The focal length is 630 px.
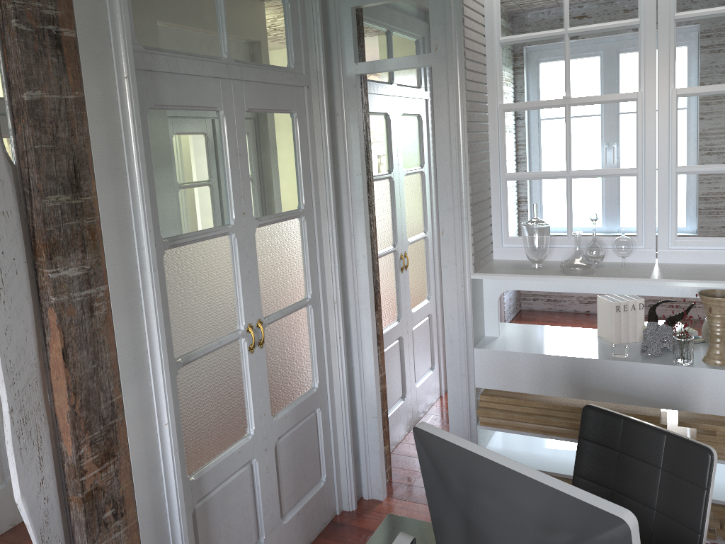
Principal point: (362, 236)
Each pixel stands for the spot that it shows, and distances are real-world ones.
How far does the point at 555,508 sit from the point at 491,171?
2151mm

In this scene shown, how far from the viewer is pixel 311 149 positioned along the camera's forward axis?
2.87m

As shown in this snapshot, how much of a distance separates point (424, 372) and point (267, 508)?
72.4 inches

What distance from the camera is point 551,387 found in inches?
108

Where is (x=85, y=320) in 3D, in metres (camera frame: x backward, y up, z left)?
(-1.73, -0.23, 0.77)

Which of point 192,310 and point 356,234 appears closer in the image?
point 192,310

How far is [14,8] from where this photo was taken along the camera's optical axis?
154 cm

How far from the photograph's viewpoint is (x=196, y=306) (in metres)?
2.22

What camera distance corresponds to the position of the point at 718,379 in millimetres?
2438

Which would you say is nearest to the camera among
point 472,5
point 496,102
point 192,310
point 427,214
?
point 192,310

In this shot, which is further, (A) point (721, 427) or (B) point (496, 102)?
(B) point (496, 102)

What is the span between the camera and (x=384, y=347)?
11.9 ft

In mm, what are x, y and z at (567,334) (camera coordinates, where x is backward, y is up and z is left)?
(-2975, -464, -973)

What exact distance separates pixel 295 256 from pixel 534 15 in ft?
5.06

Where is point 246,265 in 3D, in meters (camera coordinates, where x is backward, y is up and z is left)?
(-2.46, -0.11, 0.45)

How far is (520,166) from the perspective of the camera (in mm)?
2998

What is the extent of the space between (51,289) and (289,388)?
52.4 inches

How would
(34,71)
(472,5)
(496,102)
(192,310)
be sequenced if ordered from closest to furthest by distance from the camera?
(34,71), (192,310), (472,5), (496,102)

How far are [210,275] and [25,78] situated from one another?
0.94 metres

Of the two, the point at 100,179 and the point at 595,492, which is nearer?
the point at 100,179

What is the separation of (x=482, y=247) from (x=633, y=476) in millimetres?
1255

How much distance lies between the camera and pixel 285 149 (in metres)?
2.72

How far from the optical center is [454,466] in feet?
4.05
